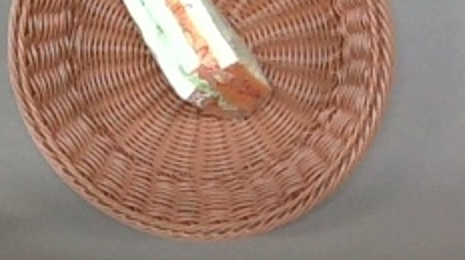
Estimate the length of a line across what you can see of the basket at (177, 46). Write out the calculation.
Real span ≈ 28.9 cm
Endpoints: (11, 46), (391, 46)
Apparent span = 391 − 11 = 380 px
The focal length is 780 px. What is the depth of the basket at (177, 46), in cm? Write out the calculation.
Depth = focal length × real span ÷ apparent span = 780 × 28.9 ÷ 380 = 59.3 cm
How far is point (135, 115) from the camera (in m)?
0.65
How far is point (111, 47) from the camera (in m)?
0.63
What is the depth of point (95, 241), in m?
0.69
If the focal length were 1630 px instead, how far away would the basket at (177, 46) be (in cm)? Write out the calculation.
Depth = focal length × real span ÷ apparent span = 1630 × 28.9 ÷ 380 = 124.0 cm
